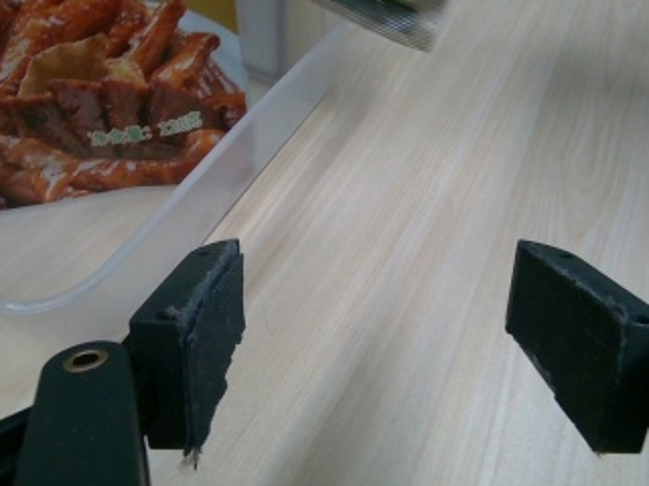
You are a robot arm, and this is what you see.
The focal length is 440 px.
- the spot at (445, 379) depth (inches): 7
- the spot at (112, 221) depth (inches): 8
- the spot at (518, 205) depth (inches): 9
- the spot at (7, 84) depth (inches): 6
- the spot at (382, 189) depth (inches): 9
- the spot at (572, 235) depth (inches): 9
